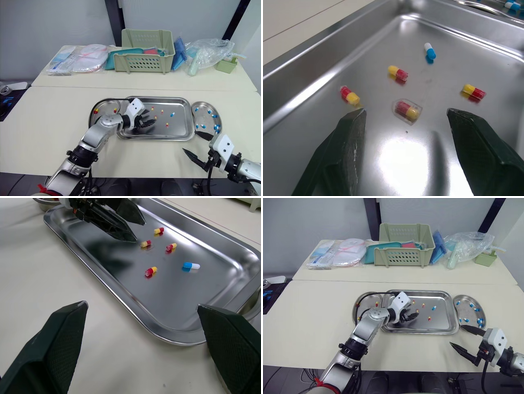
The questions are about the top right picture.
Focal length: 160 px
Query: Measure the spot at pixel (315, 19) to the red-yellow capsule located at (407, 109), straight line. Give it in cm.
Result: Looks like 17.8 cm.
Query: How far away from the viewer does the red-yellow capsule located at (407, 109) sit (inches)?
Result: 4.9 in from the camera.
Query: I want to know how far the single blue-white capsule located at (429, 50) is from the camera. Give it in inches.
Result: I'd say 6.5 in.
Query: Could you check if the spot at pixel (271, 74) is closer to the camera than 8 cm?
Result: no
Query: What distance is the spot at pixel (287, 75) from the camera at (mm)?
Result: Estimated at 122 mm.
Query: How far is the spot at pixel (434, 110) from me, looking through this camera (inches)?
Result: I'd estimate 5.1 in.
